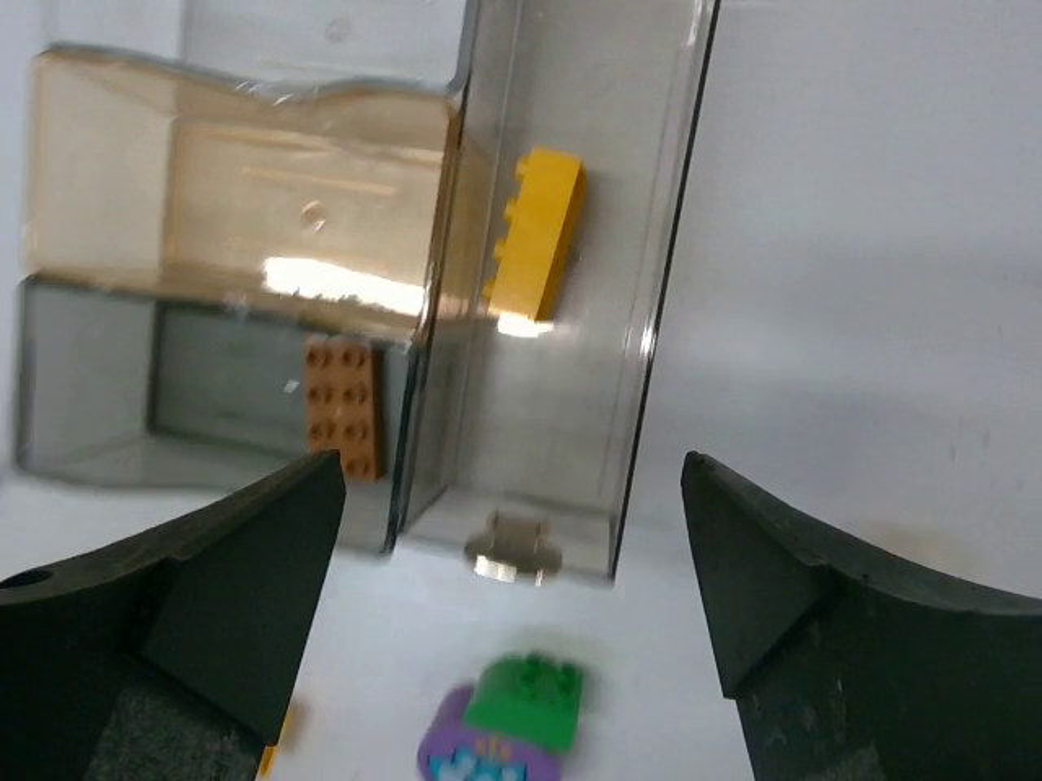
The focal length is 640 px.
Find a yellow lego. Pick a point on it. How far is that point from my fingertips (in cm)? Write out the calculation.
Where the fingertips would meet: at (510, 468), depth ≈ 14.9 cm
Yellow lego: at (534, 230), depth ≈ 23.8 cm
Ahead = object depth − fingertip depth = 23.8 − 14.9 = 8.9 cm
Right of the fingertips ≈ 0.6 cm
Down from the fingertips ≈ -7.7 cm
Total distance = √(ahead² + right² + down²) = √(8.9² + 0.6² + (-7.7)²) = 11.8 cm
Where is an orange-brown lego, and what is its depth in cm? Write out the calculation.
Pixel: (341, 407)
Edge pixels: (307, 410), (382, 409)
Size in the image = √((382 − 307)² + (410 − 409)²) = 75 px
Physical size ≈ 3.4 cm
Depth = focal length × physical size ÷ size in the image = 640 × 3.4 ÷ 75 = 29.0 cm
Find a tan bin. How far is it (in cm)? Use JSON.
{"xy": [245, 196], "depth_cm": 28.8}
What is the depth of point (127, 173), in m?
0.270
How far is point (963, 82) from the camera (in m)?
0.242
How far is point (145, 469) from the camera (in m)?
0.274
